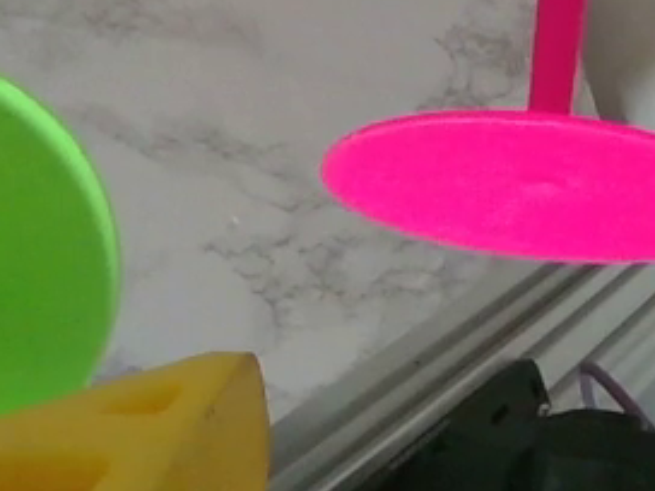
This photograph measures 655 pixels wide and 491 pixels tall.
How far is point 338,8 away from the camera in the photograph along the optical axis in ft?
1.606

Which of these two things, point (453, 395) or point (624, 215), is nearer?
point (624, 215)

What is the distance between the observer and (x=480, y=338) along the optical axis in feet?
1.796

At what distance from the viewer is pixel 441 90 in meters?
0.537

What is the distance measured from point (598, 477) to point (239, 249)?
18.3 centimetres

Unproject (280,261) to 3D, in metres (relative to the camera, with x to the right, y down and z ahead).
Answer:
(-0.020, 0.006, 0.451)

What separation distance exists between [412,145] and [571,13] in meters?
0.047

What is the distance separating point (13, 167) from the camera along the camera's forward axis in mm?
209

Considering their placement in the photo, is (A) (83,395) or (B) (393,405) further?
(B) (393,405)

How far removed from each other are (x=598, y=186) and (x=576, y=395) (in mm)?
475

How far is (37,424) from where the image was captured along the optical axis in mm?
81

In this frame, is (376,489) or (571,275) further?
(571,275)

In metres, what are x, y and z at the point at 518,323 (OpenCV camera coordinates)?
(0.116, 0.047, 0.572)

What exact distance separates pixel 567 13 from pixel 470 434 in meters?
0.353

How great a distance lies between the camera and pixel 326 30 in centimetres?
48.3

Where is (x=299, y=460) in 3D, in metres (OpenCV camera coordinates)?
(-0.011, 0.098, 0.462)

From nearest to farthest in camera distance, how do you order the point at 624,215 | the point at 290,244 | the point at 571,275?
1. the point at 624,215
2. the point at 290,244
3. the point at 571,275

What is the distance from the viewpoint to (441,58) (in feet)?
1.770

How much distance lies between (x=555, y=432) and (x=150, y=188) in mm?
198

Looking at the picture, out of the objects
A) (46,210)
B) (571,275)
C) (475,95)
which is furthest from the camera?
(571,275)

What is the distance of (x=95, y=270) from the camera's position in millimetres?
212

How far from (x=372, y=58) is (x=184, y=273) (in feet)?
0.530

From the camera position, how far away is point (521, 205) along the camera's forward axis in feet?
0.532
